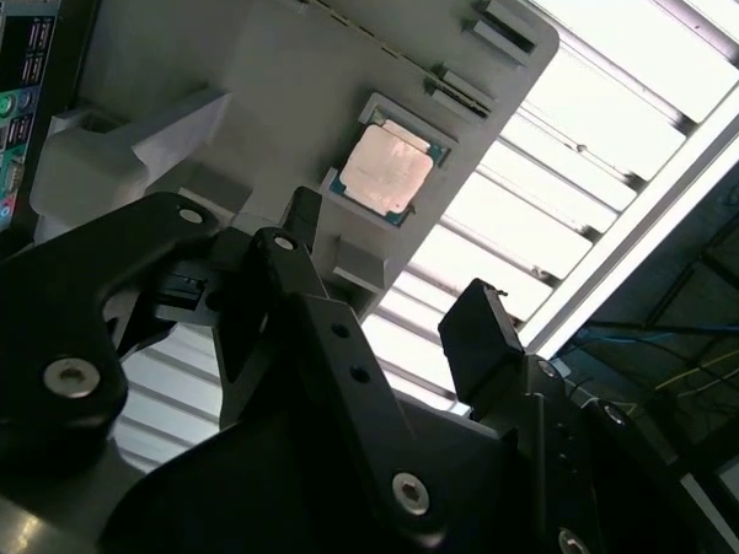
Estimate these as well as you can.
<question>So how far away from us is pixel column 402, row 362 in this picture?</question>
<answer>0.367 meters</answer>
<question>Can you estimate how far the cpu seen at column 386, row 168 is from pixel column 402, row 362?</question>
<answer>0.157 meters</answer>
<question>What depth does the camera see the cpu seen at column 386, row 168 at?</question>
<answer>0.274 meters</answer>
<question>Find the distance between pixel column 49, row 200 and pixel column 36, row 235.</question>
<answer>0.184 meters</answer>
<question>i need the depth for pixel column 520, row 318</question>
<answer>0.349 meters</answer>
